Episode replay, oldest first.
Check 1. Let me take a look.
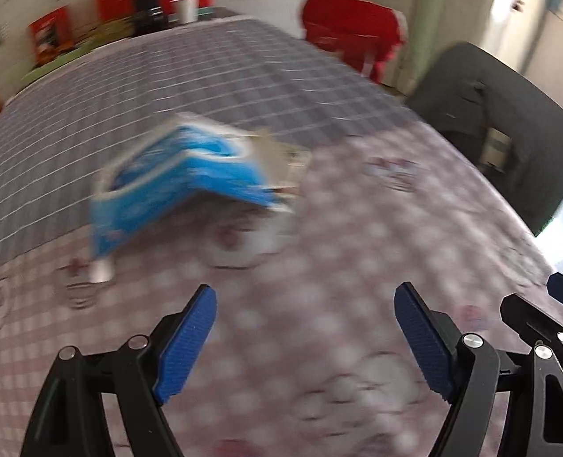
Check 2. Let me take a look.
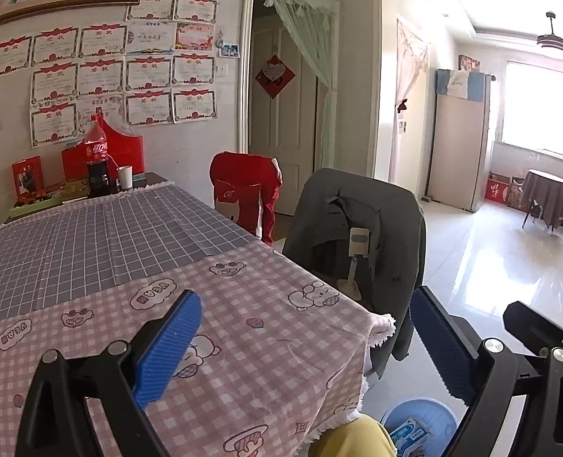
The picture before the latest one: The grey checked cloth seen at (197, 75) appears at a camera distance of 14.7 inches.
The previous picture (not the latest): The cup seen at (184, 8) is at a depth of 23.7 inches.
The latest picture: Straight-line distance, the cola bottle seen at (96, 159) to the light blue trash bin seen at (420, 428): 60.5 inches.
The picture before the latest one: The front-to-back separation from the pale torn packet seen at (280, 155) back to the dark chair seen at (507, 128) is 9.0 inches.
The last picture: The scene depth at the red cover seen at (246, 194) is 45.6 inches.
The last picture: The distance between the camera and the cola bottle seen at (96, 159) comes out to 35.7 inches.
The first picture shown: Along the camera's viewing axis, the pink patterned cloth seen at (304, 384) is 5.7 inches out.
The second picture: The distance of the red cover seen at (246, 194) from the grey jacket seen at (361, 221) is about 20.3 inches.
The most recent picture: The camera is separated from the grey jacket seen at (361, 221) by 34.2 inches.
